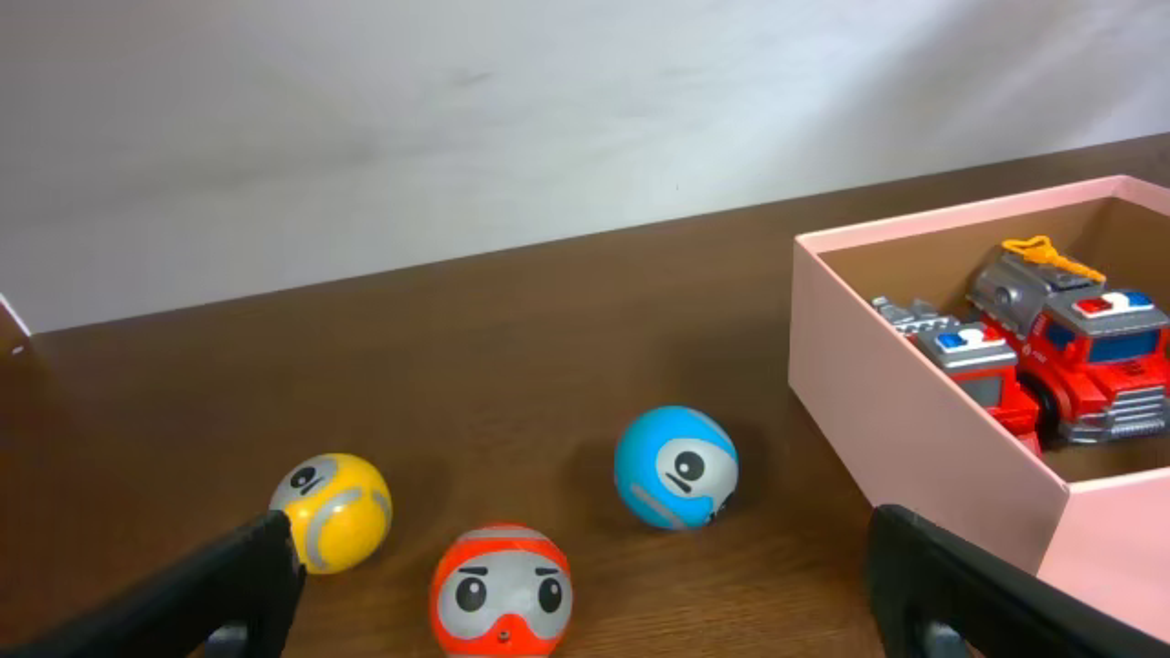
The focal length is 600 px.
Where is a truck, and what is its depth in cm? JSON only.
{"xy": [1086, 331], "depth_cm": 27.1}
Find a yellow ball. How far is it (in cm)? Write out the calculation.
Position in the image: (331, 496)
Endpoints: (307, 462), (365, 557)
Apparent size = sqrt((365 - 307)**2 + (557 - 462)**2) = 111 px
Physical size ~ 5.4 cm
Distance from the camera = focal length * physical size / apparent size = 600 * 5.4 / 111 = 29.2 cm
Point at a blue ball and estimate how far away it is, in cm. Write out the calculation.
Position in the image: (677, 465)
Endpoints: (632, 424), (718, 511)
Apparent size = sqrt((718 - 632)**2 + (511 - 424)**2) = 122 px
Physical size ~ 5.5 cm
Distance from the camera = focal length * physical size / apparent size = 600 * 5.5 / 122 = 27.0 cm
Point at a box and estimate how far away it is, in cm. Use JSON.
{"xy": [1066, 510], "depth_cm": 16.8}
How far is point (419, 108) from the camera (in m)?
0.540
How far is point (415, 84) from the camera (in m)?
0.530
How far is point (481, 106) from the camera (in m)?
0.545
